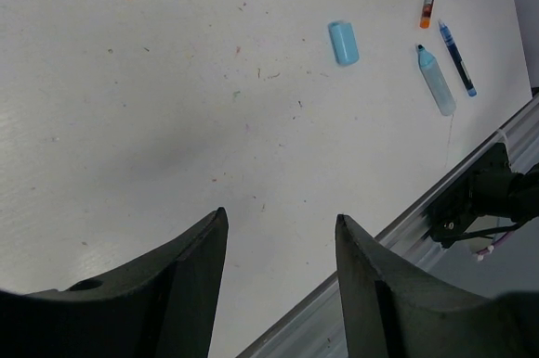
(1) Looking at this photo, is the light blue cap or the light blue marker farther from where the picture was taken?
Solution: light blue marker
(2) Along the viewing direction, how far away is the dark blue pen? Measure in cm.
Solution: 49.1
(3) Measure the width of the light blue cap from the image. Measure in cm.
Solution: 2.5
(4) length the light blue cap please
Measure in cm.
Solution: 4.5
